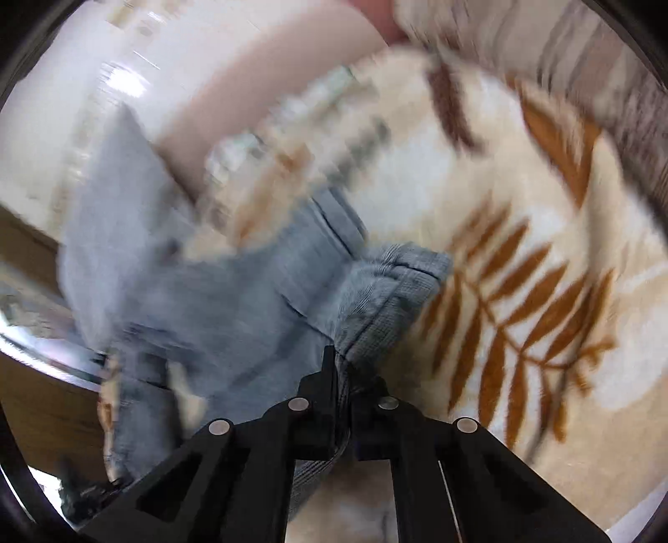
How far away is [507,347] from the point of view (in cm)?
11.0

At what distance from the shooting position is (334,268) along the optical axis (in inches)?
6.76

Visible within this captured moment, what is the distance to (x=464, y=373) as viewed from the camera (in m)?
0.118

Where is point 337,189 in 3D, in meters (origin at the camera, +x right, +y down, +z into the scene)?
(0.000, -0.097, 0.243)

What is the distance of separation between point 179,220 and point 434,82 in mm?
485

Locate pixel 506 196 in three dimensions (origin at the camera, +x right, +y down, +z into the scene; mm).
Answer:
(112, -60, 137)

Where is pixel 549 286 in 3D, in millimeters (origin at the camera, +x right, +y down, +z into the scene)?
(115, 0, 105)

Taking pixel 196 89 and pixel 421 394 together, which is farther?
pixel 196 89

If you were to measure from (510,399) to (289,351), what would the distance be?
0.475 feet

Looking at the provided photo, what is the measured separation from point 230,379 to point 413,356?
149 millimetres

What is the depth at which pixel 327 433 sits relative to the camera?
0.072 meters

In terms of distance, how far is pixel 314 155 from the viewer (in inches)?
11.68

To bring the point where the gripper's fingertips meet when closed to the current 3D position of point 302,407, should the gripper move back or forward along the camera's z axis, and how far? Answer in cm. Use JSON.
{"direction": "back", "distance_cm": 5.2}

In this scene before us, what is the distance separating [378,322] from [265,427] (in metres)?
0.072

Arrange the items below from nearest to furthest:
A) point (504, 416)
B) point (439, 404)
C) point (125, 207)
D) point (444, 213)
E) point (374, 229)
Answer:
point (504, 416) → point (439, 404) → point (444, 213) → point (374, 229) → point (125, 207)

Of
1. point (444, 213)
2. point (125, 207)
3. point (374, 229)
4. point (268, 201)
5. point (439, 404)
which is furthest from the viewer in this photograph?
point (125, 207)

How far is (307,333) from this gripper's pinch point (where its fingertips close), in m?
0.051

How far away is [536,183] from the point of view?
0.126m

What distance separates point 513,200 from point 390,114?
194mm

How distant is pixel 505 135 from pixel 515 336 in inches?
6.46

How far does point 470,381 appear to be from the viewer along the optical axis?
0.375 feet

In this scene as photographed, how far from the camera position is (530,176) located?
0.130 metres

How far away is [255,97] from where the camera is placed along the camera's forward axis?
0.412 m

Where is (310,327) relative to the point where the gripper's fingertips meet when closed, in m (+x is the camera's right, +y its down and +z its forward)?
(-0.020, -0.008, 0.045)

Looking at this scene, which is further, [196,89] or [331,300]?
[196,89]

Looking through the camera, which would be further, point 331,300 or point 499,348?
point 331,300

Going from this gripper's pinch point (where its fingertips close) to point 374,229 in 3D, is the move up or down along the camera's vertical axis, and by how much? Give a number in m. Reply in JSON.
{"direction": "up", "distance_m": 0.081}
